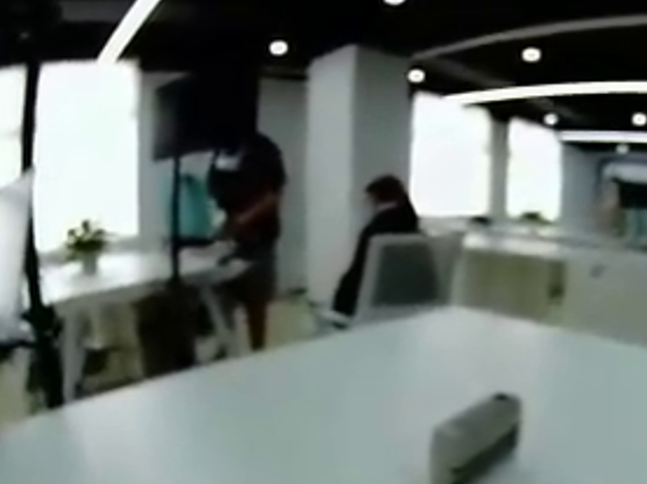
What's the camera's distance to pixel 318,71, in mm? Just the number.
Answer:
4500
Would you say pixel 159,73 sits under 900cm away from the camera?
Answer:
yes
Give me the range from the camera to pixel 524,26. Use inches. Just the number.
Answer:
143.0
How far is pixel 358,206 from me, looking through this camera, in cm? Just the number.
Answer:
430.6
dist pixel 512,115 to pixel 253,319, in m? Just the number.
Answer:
4.309
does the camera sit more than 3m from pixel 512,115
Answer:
yes
